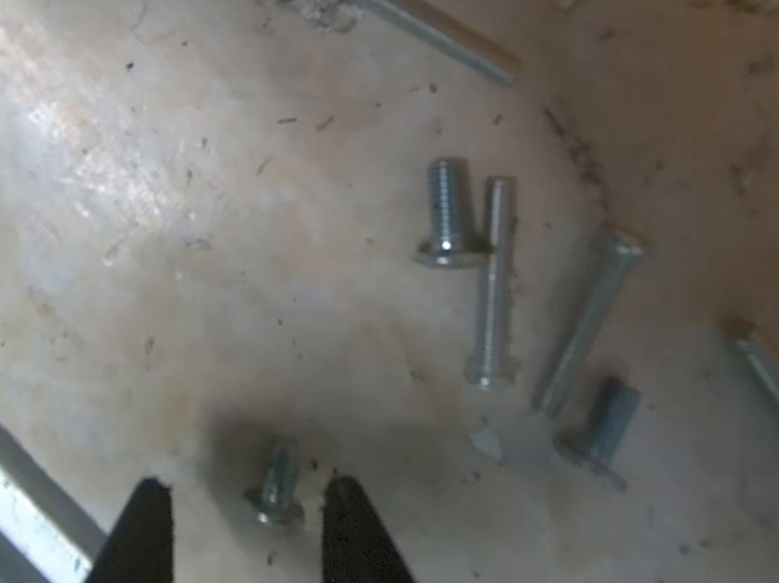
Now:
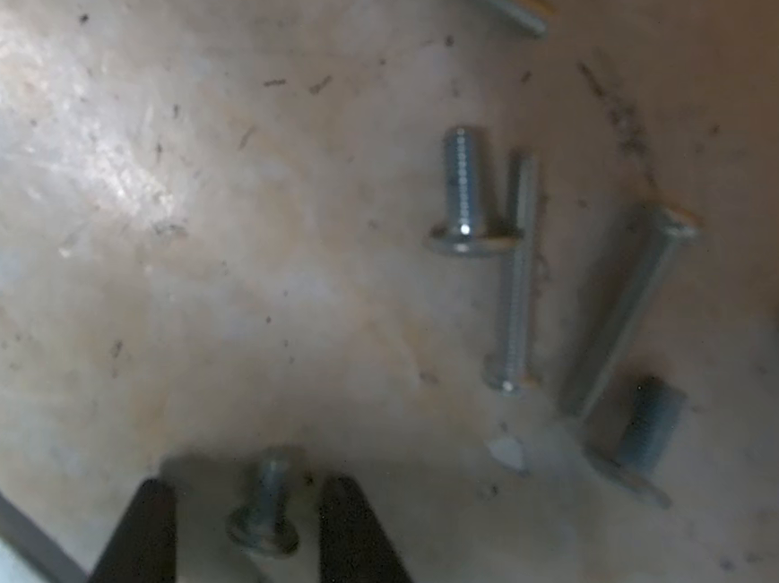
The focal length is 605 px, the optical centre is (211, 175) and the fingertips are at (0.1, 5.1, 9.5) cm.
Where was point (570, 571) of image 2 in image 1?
[545, 553]
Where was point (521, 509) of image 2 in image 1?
[500, 494]
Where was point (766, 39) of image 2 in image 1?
[701, 89]
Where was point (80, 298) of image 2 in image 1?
[119, 301]
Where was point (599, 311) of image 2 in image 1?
[565, 320]
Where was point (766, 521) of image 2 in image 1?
[717, 510]
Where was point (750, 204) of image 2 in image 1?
[692, 228]
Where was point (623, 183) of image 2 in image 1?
[582, 208]
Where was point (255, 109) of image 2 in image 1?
[270, 143]
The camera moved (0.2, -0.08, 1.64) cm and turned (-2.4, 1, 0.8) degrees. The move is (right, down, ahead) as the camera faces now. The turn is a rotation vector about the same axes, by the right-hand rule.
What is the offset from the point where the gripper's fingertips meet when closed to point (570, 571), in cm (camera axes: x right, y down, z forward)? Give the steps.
Match in image 1: (545, 553)
Lens distortion: small
Corrected for the turn = (545, 553) rotated by (2.4, -1, -0.8) degrees = (528, 511)
Parallax in y = 511 - 571 = -60 px
Pixels from centre = 511 - 175 = 336 px
Depth = (focal length * move down - pixels from centre * move ahead) / parallax = (605 * (-0.08) - 336 * 1.64) / (-60) = (-48.4 - 551.04) / (-60) = -599.44 / (-60) = 10.0 cm
Right of the camera: about 5.9 cm
Down from the camera: about 6.1 cm
Offset = (right, down, depth) - fingertips = (5.9, 6.1, 10.0) - (0.1, 5.1, 9.5) = (5.8, 1.0, 0.5) cm
Between the fingers? no
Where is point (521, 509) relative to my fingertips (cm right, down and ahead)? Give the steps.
Match in image 1: (500, 494)
Lens distortion: small
Corrected for the turn = (500, 494) rotated by (2.4, -1, -0.8) degrees = (485, 456)
Parallax in y = 456 - 509 = -53 px
Pixels from centre = 456 - 175 = 281 px
Depth = (focal length * move down - pixels from centre * move ahead) / parallax = (605 * (-0.08) - 281 * 1.64) / (-53) = (-48.4 - 460.84) / (-53) = -509.24 / (-53) = 9.6 cm
Right of the camera: about 4.9 cm
Down from the camera: about 5.0 cm
Offset = (right, down, depth) - fingertips = (4.9, 5.0, 9.6) - (0.1, 5.1, 9.5) = (4.8, -0.1, 0.1) cm
Between the fingers? maybe
